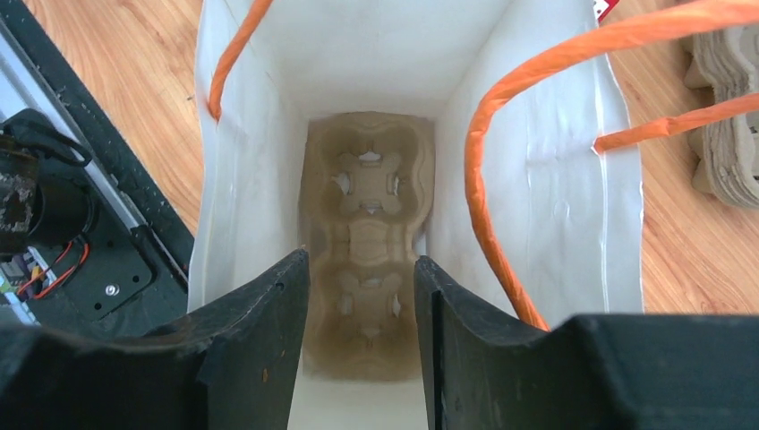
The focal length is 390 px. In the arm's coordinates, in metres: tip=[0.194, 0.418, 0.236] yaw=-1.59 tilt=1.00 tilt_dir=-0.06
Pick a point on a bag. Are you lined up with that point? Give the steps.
Bag: pixel (356, 82)
Going straight down, the gripper lands at: (357, 259)
Offset right in the picture ~ -0.002 m
Offset up in the picture ~ 0.109 m
Picture right, in the arm's axes = (cos(yaw), sin(yaw)) = (cos(-1.59), sin(-1.59)) = (-0.019, -1.000)
Picture up, in the arm's axes = (-sin(yaw), cos(yaw)) = (1.000, -0.019)
Move = offset right * picture right + offset up * picture up = -0.002 * (-0.019, -1.000) + 0.109 * (1.000, -0.019) = (0.109, 0.000) m
Target = tip + move = (0.194, 0.418) + (0.109, 0.000) = (0.303, 0.418) m
Distance to move = sqrt(0.109**2 + 0.000**2) = 0.109 m
Lined up (within 0.02 m)? 0.109 >= 0.02, so no
